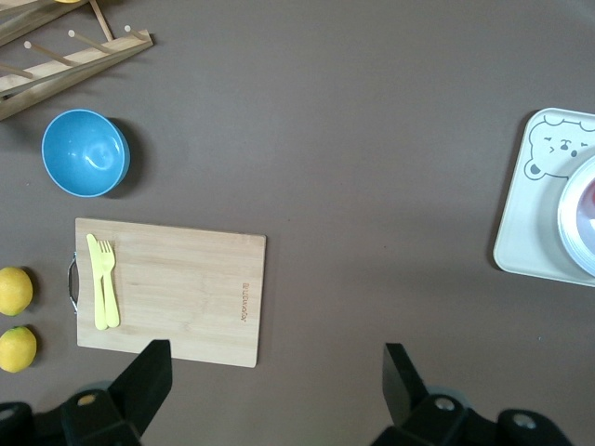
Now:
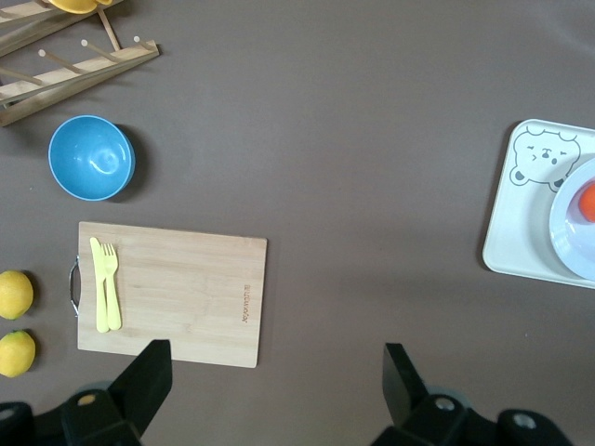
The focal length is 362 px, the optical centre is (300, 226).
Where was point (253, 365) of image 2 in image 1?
[252, 364]
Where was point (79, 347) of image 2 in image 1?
[79, 343]
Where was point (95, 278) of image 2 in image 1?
[92, 275]
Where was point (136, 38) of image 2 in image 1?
[127, 28]
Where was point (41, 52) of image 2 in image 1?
[26, 44]
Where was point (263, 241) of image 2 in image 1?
[262, 238]
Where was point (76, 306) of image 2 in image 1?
[75, 302]
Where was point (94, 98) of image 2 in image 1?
[87, 92]
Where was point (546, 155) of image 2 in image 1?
[565, 147]
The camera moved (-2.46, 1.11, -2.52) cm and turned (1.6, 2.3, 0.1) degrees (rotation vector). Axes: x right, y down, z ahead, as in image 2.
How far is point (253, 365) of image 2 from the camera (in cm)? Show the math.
Match in image 1: (252, 364)
Lens distortion: small
Without the rotation = (252, 364) rotated by (-1.6, -2.3, -0.1) degrees = (237, 377)
Shift in x = 237 - 253 = -16 px
Pixels from centre = 237 - 300 = -63 px
Depth = (focal length * move right - pixels from centre * move ahead) / shift = (362 * (-2.46) - (-63) * (-2.52)) / (-16) = (-890.52 - 158.76) / (-16) = -1049.28 / (-16) = 65.6 cm
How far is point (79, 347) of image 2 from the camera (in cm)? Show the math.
Match in image 1: (79, 343)
Lens distortion: small
Without the rotation = (79, 343) rotated by (-1.6, -2.3, -0.1) degrees = (56, 358)
Shift in x = 56 - 79 = -23 px
Pixels from centre = 56 - 300 = -244 px
Depth = (focal length * move right - pixels from centre * move ahead) / shift = (362 * (-2.46) - (-244) * (-2.52)) / (-23) = (-890.52 - 614.88) / (-23) = -1505.4 / (-23) = 65.5 cm
